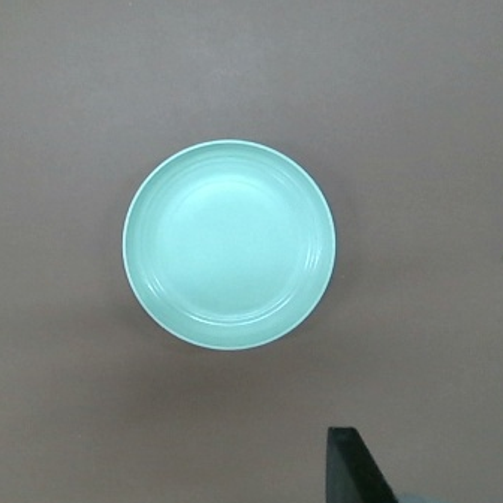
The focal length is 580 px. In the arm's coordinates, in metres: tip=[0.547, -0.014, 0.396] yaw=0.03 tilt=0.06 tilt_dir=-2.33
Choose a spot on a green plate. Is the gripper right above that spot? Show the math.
Green plate: at (229, 229)
Going straight down, the gripper lands at: (200, 231)
Gap right in the picture ≈ 0.028 m
Gap up in the picture ≈ 0.001 m
Picture right, in the arm's axes = (cos(yaw), sin(yaw)) = (cos(0.03), sin(0.03)) = (1.000, 0.030)
Picture up, in the arm's axes = (-sin(yaw), cos(yaw)) = (-0.030, 1.000)
Move = gap right × picture right + gap up × picture up = 0.028 × (1.000, 0.030) + 0.001 × (-0.030, 1.000) = (0.028, 0.002) m
New position = tip + move = (0.547, -0.014) + (0.028, 0.002) = (0.575, -0.012) m
Distance to move = √(0.028² + 0.002²) = 0.028 m
Lined up (within 0.02 m)? 0.028 ≥ 0.02, so no
